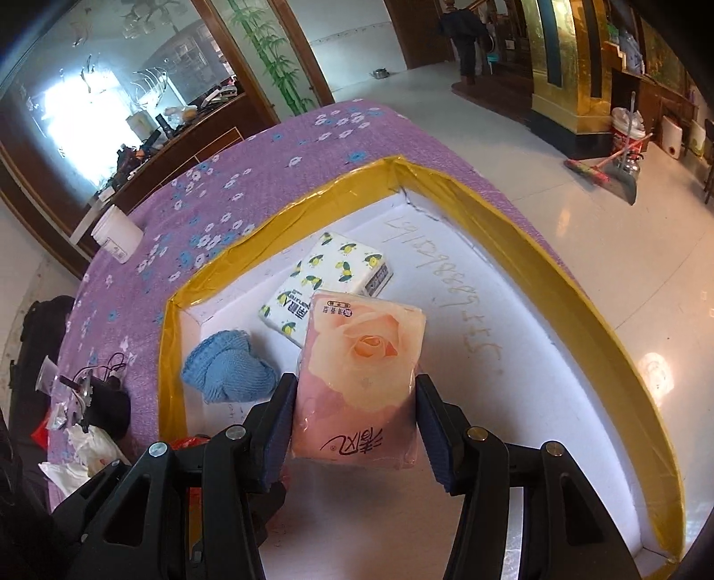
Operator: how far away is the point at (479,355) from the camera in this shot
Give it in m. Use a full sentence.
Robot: The z-distance from the camera to the point at (479,355) is 0.13 m.
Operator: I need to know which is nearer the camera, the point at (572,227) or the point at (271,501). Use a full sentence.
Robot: Looking at the point at (572,227) and the point at (271,501), the camera sits closer to the point at (271,501).
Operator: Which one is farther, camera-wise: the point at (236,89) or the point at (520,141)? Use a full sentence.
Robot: Ranking the point at (236,89) and the point at (520,141) by depth, the farther comes out as the point at (520,141).
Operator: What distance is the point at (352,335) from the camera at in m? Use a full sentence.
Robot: From the viewpoint of this photo, the point at (352,335) is 0.12 m away.
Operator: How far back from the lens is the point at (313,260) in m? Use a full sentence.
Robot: The estimated depth of the point at (313,260) from the camera is 0.17 m.
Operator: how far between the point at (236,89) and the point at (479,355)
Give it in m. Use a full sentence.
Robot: The distance separating the point at (236,89) and the point at (479,355) is roughly 1.19 m.
